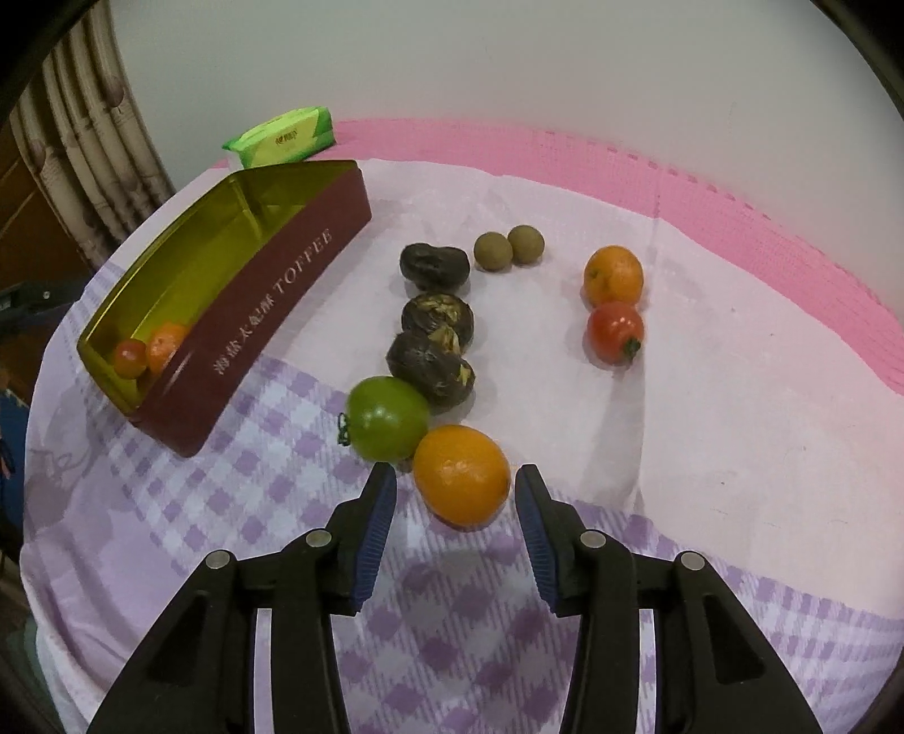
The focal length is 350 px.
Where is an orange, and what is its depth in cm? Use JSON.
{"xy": [463, 475], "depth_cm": 10.5}
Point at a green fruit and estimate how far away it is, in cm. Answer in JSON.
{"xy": [387, 414], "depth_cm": 13.0}
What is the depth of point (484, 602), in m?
0.12
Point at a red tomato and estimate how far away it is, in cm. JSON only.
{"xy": [613, 324], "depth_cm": 15.6}
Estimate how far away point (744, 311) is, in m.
0.19
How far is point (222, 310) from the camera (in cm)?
15.4
